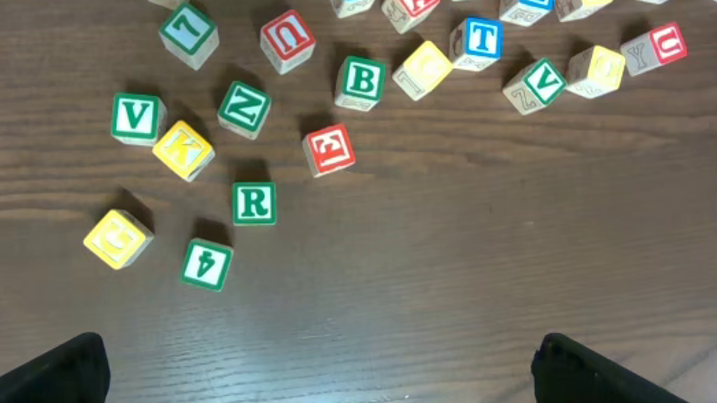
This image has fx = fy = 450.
What depth does the camera see the green cube seen at (246, 107) at? Answer: 315 mm
What depth does the camera see the yellow cube seen at (184, 151) at? Answer: 308 mm
What depth does the camera see the green-edged block seen at (209, 255) at? Answer: 307 mm
What depth does the camera see the yellow block seen at (428, 65) at? Answer: 338 mm
To grasp the green cube seen at (246, 107), what opening width is needed? Answer: 32 mm
Looking at the yellow cube seen at (184, 151), how wide is it? Answer: 34 mm
I'd like to know the width of the yellow block seen at (428, 65). Answer: 29 mm
